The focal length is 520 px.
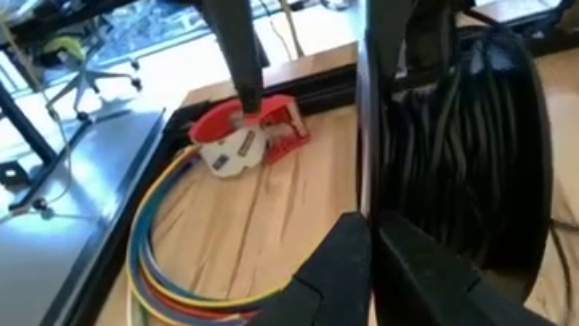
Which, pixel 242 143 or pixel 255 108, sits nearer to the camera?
pixel 255 108

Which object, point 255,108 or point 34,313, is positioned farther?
point 34,313

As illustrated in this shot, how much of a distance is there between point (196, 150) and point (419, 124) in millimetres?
559

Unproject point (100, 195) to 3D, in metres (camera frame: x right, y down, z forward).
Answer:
(-0.891, 0.150, 2.492)

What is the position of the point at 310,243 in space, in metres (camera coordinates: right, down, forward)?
(0.020, 0.074, 0.484)

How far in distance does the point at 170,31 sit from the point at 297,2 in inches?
35.91

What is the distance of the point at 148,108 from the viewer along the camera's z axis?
10.229 ft

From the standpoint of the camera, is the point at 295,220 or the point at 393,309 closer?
the point at 393,309

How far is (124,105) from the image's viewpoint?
3273 millimetres

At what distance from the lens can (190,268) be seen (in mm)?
520

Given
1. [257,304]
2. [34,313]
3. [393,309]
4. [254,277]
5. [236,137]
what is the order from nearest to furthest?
[393,309] < [257,304] < [254,277] < [236,137] < [34,313]

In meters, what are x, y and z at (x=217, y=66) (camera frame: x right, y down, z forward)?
(-0.443, -0.597, 3.226)

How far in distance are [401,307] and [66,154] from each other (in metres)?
3.187

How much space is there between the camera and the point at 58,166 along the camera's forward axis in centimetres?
292.7

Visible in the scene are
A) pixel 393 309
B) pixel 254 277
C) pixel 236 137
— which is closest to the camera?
pixel 393 309

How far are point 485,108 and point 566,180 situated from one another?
1.129 feet

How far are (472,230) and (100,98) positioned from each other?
3.518m

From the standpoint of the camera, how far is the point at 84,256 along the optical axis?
2123 mm

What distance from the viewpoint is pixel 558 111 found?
494mm

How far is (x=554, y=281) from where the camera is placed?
1.173 feet

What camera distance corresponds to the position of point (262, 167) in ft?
2.019

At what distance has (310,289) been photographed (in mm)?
70
